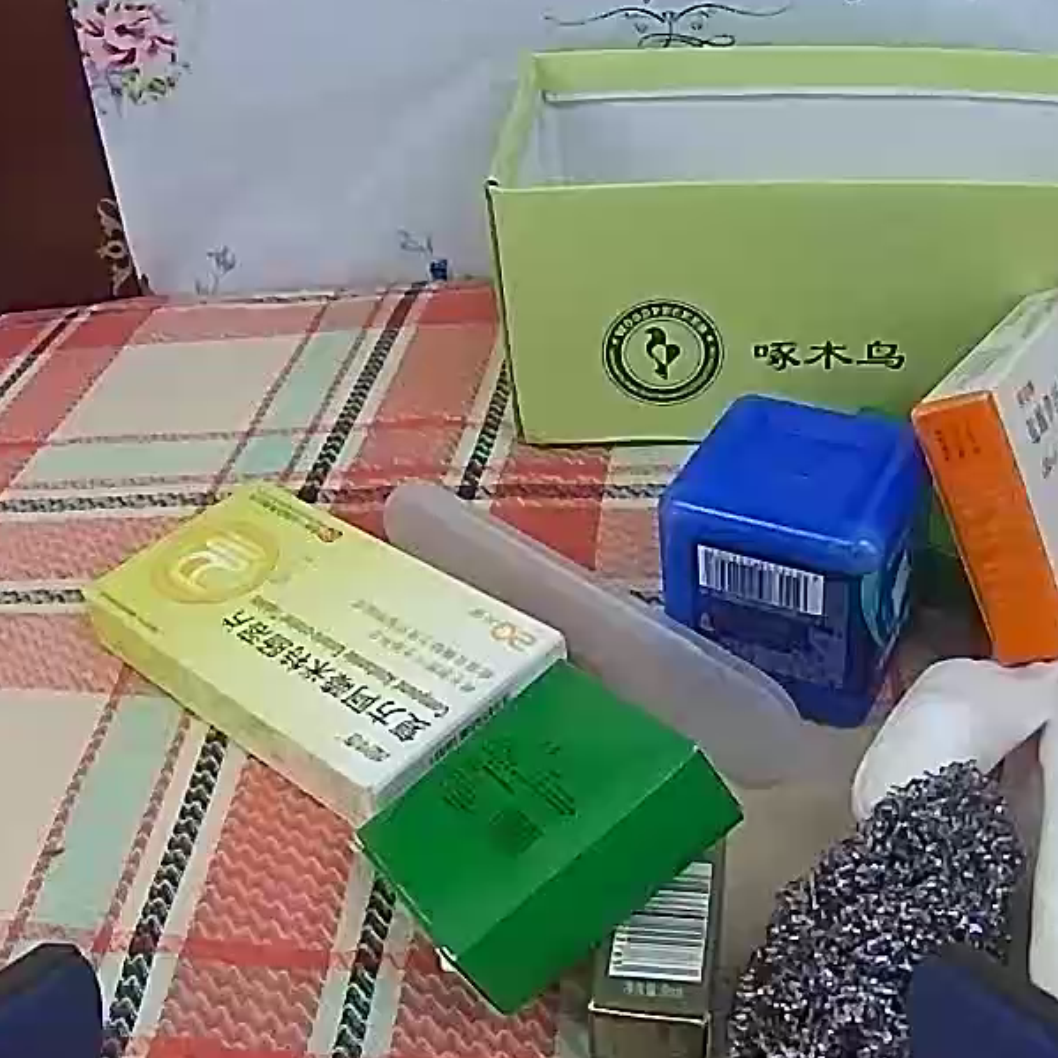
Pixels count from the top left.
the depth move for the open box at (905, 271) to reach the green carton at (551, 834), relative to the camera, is closer
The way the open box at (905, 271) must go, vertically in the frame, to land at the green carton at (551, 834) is down.
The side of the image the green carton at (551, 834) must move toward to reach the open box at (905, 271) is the right.
